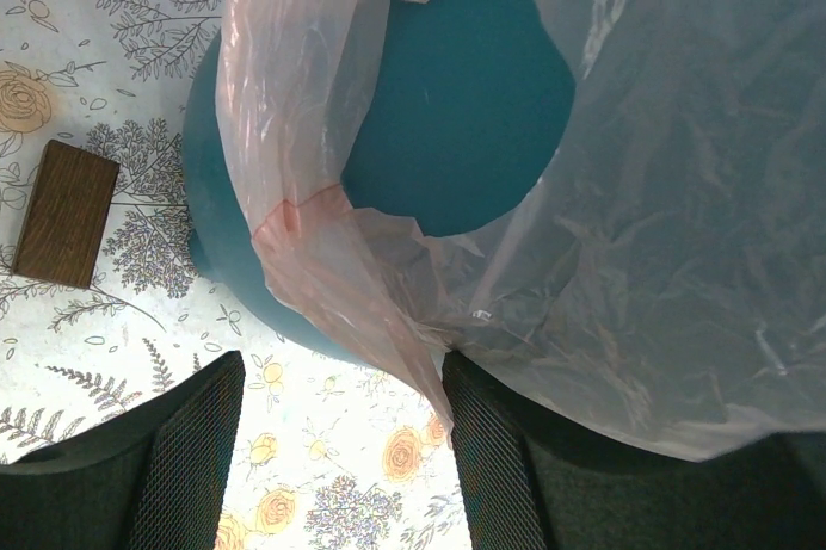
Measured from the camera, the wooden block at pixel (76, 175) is 22.2cm away.
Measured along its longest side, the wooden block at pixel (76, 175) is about 5.9cm.
